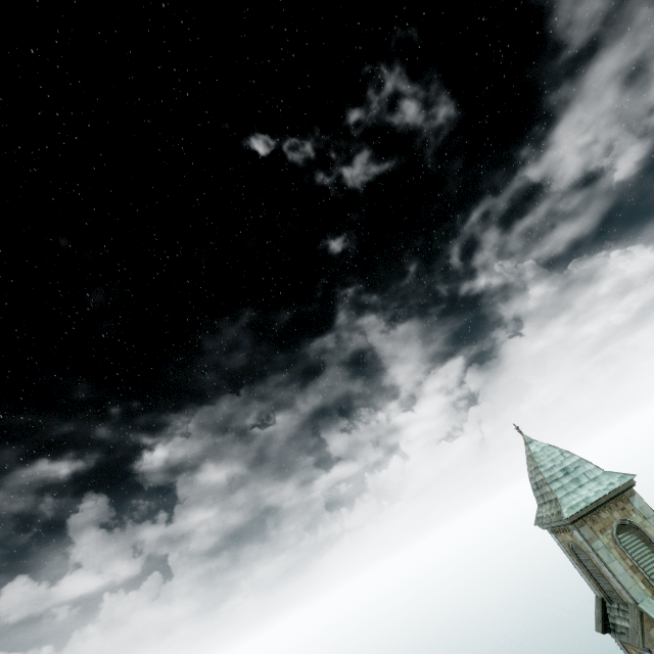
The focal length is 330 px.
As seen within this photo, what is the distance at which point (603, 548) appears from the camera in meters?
20.5

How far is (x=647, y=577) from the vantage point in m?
19.3

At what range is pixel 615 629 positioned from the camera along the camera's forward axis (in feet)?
68.3

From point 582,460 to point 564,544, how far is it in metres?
6.20

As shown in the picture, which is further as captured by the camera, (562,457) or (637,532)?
(562,457)

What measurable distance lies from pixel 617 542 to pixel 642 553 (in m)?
1.31

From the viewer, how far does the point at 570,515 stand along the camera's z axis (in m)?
21.2

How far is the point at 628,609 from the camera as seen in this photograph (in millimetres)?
19281

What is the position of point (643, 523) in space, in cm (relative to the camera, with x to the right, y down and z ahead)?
(2007, 1248, 2075)

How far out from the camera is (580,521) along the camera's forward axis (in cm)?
2139

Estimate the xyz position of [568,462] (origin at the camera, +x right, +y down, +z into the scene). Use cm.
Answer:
(1776, 995, 2403)

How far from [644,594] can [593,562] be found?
2.51 metres

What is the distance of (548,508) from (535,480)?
6.34ft

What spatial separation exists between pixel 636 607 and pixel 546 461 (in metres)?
8.45

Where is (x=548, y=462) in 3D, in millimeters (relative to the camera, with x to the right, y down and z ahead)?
(16565, 10138, 24484)

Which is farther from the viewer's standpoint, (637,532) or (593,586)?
(593,586)

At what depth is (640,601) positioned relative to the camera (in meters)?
18.9

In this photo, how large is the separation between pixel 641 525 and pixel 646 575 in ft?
8.93

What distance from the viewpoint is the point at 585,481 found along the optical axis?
22.9 metres

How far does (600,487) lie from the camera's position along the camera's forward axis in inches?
868
